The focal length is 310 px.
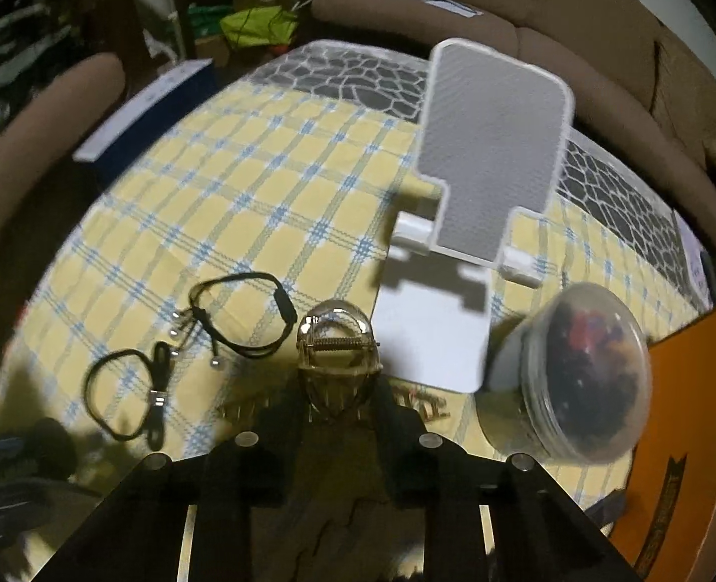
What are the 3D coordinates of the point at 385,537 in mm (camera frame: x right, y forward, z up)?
(15, 112, -117)

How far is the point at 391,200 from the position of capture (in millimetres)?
200

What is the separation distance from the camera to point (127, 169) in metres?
0.199

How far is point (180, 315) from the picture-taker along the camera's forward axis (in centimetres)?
15.1

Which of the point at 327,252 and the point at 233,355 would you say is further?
the point at 327,252

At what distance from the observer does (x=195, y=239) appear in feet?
0.568

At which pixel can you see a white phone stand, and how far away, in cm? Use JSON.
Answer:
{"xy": [474, 209], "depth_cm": 11.8}

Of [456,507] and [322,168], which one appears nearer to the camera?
[456,507]

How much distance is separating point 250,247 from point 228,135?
0.403 ft

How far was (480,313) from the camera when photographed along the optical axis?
0.528 ft

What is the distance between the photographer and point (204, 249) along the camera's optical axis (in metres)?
0.170

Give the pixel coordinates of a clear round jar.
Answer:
(580, 379)

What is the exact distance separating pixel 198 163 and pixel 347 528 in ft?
0.848

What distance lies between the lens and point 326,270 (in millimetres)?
172

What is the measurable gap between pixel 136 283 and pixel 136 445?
0.098 metres

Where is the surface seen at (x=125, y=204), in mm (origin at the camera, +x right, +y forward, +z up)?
(-176, 181, 69)

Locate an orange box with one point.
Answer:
(684, 440)

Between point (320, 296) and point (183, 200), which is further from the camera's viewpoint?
point (183, 200)

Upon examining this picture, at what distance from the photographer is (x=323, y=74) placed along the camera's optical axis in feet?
0.917

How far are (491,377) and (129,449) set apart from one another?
19.5 cm
